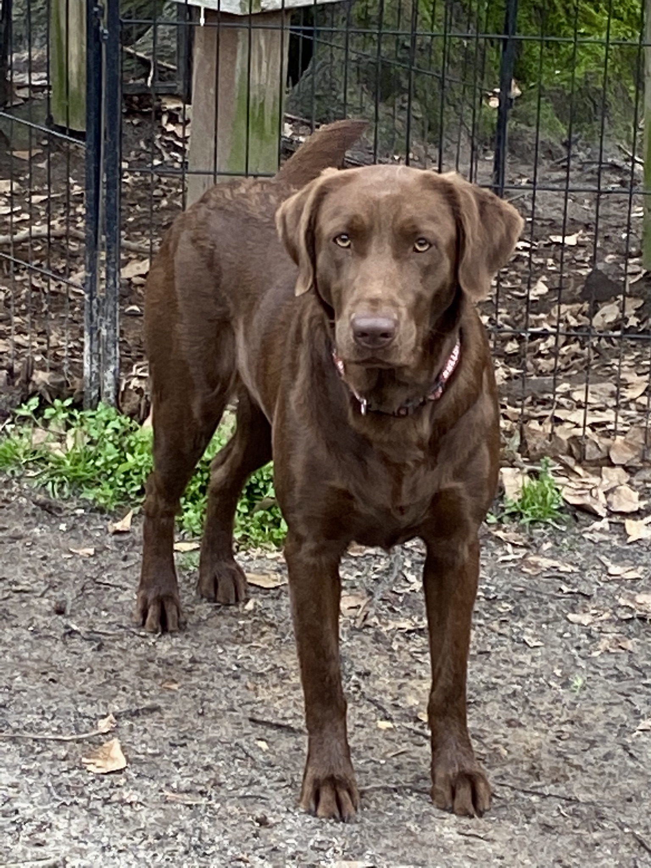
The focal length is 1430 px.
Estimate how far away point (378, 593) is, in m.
5.141
